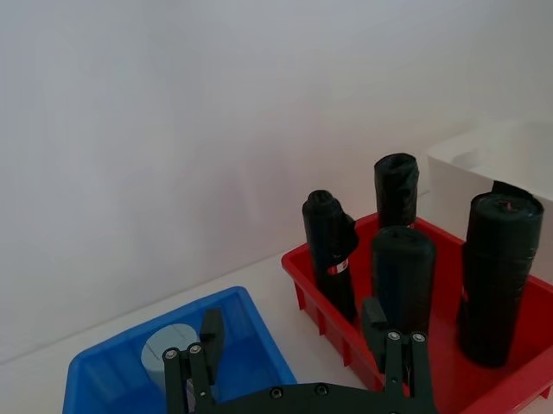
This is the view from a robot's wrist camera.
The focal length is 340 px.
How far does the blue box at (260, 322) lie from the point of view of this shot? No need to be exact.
13 inches

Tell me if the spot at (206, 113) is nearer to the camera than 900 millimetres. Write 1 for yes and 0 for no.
1

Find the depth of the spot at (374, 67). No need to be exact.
19 inches

